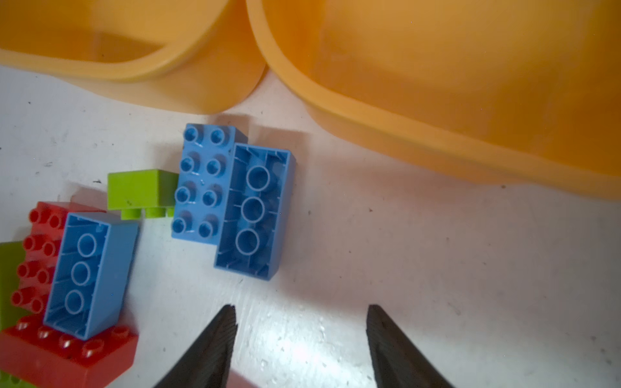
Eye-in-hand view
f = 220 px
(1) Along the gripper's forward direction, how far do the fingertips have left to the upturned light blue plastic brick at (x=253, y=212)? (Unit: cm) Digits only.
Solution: 4.2
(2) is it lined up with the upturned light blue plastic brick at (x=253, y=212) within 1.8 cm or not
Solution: no
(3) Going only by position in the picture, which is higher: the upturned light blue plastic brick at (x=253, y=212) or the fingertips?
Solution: the upturned light blue plastic brick at (x=253, y=212)
